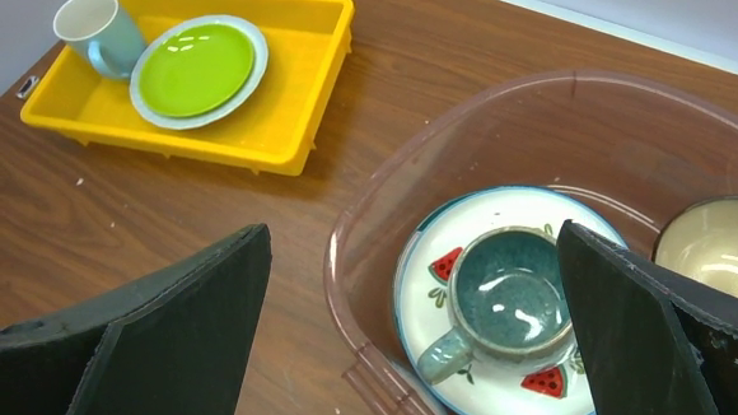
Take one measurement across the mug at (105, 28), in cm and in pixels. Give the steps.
Physical size ≈ 7.6 cm
Opposite edges: (82, 56), (123, 8)
Apparent size = sqrt((123 - 82)^2 + (56 - 8)^2) = 63 px
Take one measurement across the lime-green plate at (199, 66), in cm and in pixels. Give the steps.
Physical size ≈ 15.1 cm
Opposite edges: (142, 97), (251, 42)
Apparent size = sqrt((251 - 142)^2 + (97 - 42)^2) = 122 px
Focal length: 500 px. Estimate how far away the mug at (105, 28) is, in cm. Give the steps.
Depth = focal length * physical size / apparent size = 500 * 7.6 / 63 = 60.3 cm
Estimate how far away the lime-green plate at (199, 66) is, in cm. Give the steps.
Depth = focal length * physical size / apparent size = 500 * 15.1 / 122 = 61.9 cm
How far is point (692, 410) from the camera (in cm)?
7.6
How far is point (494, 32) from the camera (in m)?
0.661
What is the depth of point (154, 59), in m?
0.649
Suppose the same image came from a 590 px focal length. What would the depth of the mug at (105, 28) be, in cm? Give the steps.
Depth = focal length * physical size / apparent size = 590 * 7.6 / 63 = 71.2 cm
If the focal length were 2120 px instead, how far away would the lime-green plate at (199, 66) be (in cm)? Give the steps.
Depth = focal length * physical size / apparent size = 2120 * 15.1 / 122 = 262.4 cm
